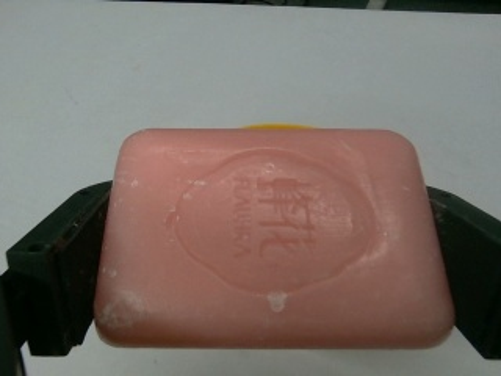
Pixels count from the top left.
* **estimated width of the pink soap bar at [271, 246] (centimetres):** 5
